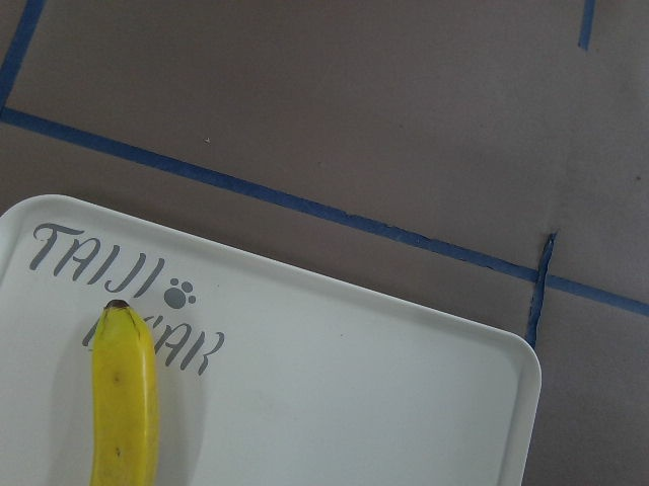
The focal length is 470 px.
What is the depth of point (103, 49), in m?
0.310
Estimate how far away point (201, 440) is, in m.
0.298
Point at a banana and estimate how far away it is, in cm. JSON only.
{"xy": [125, 387], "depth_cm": 25.9}
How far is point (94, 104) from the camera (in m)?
0.305
